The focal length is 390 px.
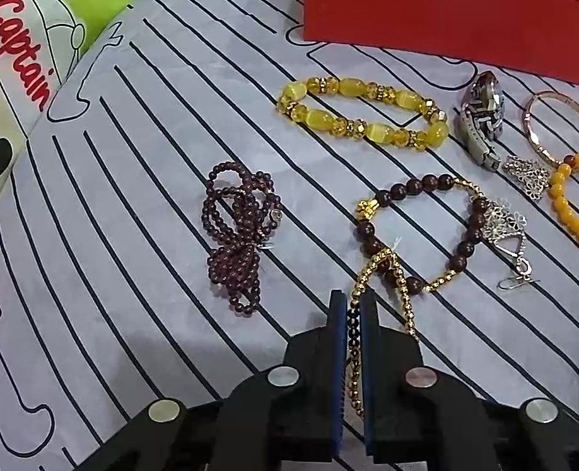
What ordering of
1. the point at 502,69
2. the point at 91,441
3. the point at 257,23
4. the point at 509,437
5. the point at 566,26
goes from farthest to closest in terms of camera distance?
1. the point at 257,23
2. the point at 502,69
3. the point at 566,26
4. the point at 91,441
5. the point at 509,437

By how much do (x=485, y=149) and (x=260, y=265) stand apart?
121mm

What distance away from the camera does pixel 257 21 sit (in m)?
0.228

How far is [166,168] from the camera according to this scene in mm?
183

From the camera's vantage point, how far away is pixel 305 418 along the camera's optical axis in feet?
0.220

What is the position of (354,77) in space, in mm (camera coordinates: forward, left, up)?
(203, -35, 88)

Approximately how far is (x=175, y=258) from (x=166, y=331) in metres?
0.032

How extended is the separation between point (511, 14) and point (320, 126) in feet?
0.424

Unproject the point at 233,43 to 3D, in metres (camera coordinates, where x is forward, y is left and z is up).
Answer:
(0.219, 0.039, 0.118)

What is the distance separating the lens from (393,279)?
0.504ft

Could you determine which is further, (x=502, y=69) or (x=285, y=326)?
(x=502, y=69)

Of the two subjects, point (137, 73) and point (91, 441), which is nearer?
point (91, 441)

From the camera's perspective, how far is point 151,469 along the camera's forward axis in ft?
0.169

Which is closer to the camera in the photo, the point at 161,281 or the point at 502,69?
the point at 161,281

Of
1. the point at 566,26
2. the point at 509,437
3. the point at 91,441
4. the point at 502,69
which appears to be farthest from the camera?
the point at 502,69

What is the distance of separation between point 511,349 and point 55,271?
0.208m

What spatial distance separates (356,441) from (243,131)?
0.493 ft

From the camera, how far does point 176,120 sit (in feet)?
0.641

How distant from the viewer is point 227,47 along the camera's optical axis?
0.715 feet

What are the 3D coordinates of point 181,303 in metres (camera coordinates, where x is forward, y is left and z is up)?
(0.157, 0.046, -0.029)

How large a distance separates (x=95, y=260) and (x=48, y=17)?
17.0 cm

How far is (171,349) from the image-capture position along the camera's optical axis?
149mm

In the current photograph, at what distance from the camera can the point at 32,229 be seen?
0.173 metres
